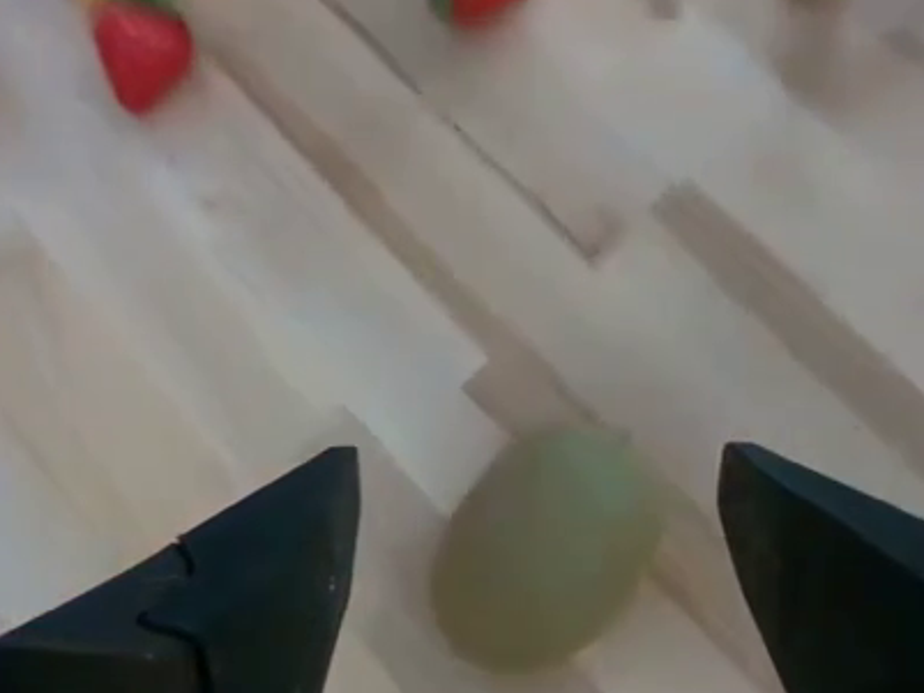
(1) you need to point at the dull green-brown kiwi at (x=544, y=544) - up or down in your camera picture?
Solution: down
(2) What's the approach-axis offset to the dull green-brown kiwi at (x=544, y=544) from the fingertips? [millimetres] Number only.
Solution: 61
